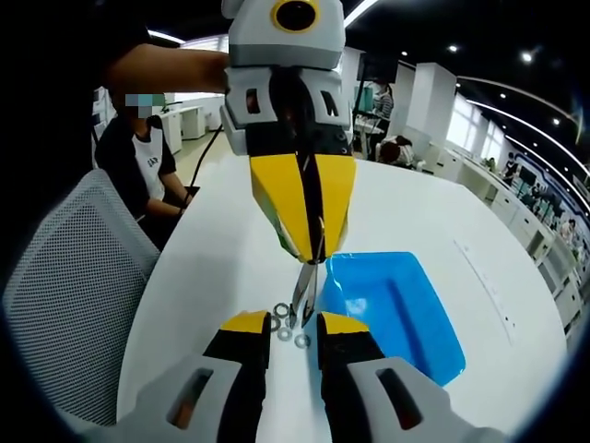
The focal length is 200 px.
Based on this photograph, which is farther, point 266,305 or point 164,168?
point 164,168

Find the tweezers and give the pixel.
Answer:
[303,291]

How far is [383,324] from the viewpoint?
7.54 inches

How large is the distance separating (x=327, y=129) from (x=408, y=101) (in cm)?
483.2

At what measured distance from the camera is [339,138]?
95mm

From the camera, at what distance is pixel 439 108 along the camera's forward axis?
2641 millimetres

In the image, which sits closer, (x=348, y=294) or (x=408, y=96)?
(x=348, y=294)

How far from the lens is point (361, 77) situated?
4.521 feet

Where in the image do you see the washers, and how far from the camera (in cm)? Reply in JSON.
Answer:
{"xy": [284, 333], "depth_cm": 17.9}

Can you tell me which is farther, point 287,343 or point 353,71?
point 353,71

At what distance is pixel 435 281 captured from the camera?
9.88 inches

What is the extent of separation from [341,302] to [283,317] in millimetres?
70

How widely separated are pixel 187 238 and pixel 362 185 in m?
0.43

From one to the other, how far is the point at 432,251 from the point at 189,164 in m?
2.91

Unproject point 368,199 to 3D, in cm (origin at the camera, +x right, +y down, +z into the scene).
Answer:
(16.7, -6.1, 43.4)

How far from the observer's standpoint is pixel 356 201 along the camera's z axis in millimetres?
417

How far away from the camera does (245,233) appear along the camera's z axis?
29.5 cm

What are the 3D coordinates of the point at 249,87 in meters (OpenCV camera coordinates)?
(-0.029, -0.083, 0.093)

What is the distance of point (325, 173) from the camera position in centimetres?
8.6
